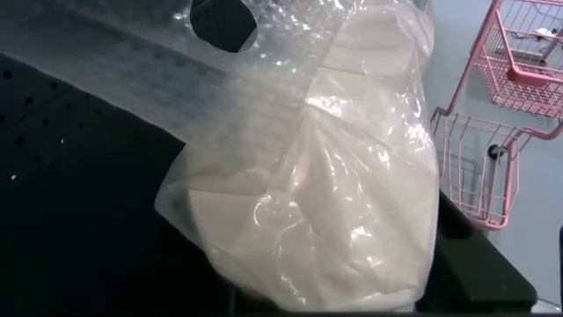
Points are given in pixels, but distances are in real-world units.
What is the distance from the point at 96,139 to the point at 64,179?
2.09 inches

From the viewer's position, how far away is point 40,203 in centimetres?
25.6

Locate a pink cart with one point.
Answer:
(520, 79)

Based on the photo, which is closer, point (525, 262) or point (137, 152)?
point (137, 152)

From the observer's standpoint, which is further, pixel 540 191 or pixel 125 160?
pixel 540 191

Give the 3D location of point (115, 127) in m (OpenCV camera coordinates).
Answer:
(-0.182, -0.041, 0.322)

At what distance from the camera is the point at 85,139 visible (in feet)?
0.999

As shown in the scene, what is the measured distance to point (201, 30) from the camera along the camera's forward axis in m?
0.422

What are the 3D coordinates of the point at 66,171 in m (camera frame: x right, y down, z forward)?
(-0.205, 0.007, 0.279)

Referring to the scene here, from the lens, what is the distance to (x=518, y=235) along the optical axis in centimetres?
116.1

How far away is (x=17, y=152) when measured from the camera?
0.253m

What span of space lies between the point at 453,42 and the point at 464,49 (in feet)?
0.324

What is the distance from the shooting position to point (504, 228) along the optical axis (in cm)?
117.6

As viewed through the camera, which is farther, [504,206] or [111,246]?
[504,206]

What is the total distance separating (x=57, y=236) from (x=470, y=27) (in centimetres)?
301.4

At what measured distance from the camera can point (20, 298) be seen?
211mm

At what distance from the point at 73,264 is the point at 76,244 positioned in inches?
0.67

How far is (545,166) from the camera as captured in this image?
1418 mm
